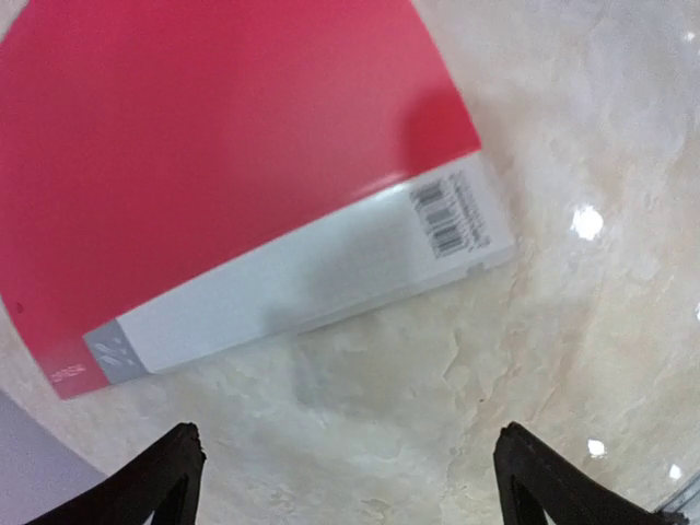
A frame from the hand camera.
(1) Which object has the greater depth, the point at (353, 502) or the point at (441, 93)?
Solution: the point at (353, 502)
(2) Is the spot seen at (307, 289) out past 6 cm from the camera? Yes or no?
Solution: yes
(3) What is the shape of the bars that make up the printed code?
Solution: Thin, straight lines
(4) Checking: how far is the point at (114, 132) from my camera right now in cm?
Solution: around 14.4 cm
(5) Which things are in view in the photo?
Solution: Red and white box-like object with a barcode, marbled surface, two black gripper fingers
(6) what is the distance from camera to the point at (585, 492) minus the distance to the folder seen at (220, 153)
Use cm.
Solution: around -8.2 cm
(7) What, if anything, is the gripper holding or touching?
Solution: Nothing
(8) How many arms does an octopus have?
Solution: An octopus has eight arms.
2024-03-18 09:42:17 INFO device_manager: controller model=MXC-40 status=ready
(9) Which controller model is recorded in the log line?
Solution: The recorded controller model is MXC-40.
